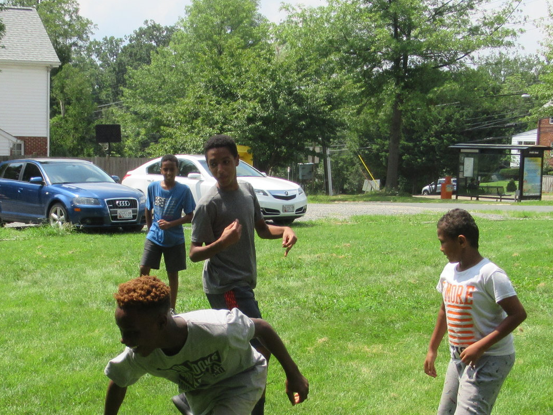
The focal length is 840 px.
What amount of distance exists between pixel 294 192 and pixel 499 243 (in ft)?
17.3

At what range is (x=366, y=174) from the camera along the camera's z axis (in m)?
62.8

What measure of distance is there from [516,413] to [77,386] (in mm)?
3241

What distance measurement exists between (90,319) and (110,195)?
8.93 m

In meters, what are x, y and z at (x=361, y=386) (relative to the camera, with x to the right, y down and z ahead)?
(0.68, 1.44, 6.74)

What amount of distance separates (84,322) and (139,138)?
51959mm

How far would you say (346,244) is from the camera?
50.0 feet

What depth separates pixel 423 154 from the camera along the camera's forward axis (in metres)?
63.1

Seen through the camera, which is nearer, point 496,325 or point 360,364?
point 496,325

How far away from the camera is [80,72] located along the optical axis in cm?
6869

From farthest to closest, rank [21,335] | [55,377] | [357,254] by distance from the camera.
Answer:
[357,254], [21,335], [55,377]

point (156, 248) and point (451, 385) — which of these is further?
point (156, 248)

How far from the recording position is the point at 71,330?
27.0 ft

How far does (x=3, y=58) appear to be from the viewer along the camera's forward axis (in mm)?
44755

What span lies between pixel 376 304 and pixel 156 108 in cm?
4214

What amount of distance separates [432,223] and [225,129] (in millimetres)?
15979

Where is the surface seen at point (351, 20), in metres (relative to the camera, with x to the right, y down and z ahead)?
(3.33, -8.41, 39.79)

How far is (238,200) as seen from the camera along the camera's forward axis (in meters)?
5.72

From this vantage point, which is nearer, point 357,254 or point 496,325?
point 496,325

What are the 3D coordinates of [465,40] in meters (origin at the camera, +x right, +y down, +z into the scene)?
(8.51, -7.52, 40.19)

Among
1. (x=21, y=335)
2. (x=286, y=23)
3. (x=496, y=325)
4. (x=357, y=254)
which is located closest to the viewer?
(x=496, y=325)

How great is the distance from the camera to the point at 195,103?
1425 inches

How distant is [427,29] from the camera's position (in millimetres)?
40164
